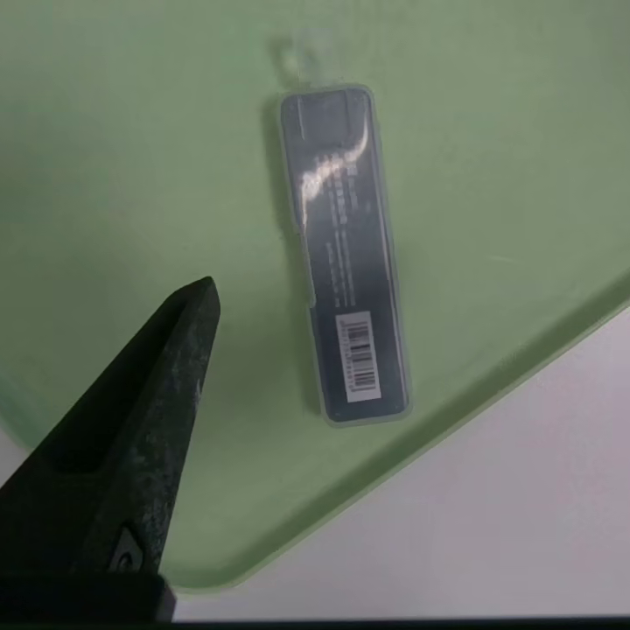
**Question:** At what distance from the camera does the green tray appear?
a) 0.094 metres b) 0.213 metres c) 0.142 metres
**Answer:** b) 0.213 metres

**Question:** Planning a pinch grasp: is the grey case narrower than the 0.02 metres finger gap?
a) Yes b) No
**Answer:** b) No

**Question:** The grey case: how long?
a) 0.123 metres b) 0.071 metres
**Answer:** a) 0.123 metres

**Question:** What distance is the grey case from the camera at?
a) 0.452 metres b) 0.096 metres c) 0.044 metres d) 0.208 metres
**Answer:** d) 0.208 metres

